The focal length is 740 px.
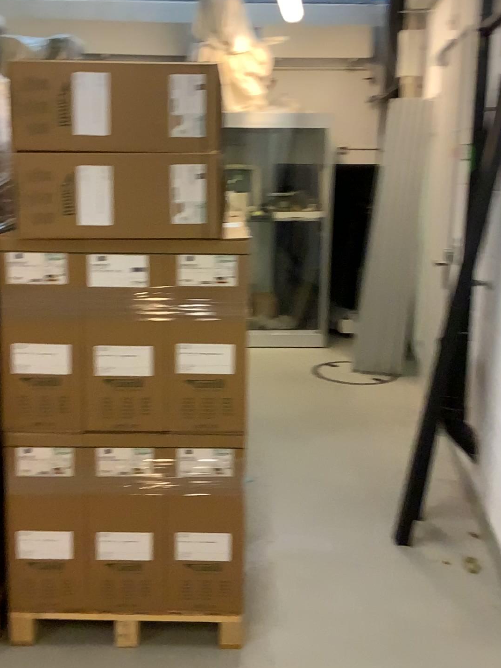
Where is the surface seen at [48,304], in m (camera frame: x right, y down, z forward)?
(-0.62, -0.09, 2.26)

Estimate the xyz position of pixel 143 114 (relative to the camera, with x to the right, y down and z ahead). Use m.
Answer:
(-0.31, -0.64, 2.13)

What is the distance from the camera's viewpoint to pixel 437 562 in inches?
122

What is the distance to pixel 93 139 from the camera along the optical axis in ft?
7.04

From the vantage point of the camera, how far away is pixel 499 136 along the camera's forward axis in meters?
3.20

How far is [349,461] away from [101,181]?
239 cm

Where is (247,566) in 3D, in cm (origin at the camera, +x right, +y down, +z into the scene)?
(-1, 92, 301)

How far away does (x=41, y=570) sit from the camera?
8.12 feet

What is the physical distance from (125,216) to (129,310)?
0.95 ft

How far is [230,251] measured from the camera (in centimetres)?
228

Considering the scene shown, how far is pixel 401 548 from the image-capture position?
3170mm

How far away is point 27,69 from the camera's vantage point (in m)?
2.11

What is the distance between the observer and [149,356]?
90.8 inches

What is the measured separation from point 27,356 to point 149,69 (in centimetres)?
95

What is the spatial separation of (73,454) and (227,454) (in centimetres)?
49

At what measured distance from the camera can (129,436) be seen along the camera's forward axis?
7.76ft

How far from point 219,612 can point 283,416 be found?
88.9 inches
